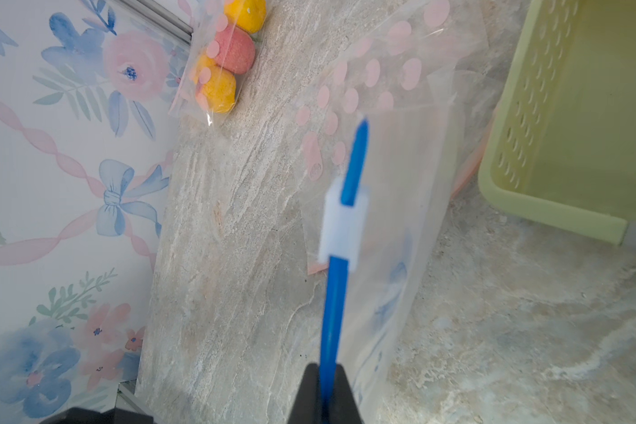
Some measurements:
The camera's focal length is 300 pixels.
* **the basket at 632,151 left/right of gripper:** Right
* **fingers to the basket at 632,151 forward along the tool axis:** 13.2 centimeters
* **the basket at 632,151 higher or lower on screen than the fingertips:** Higher
